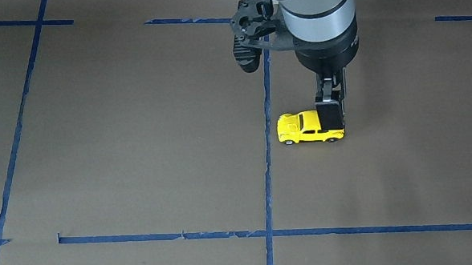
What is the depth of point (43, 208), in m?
0.84
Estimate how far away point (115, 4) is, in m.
1.00
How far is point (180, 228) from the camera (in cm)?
83.0
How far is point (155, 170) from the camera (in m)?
0.87
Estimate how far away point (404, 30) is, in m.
1.00
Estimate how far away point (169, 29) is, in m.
0.98
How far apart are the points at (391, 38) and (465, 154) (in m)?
0.25
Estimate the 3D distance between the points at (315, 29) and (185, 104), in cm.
42.7
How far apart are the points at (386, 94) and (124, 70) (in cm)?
44.6
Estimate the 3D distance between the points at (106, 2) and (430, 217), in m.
0.68
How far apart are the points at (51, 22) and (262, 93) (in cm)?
39.7
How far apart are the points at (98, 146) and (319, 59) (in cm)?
45.7
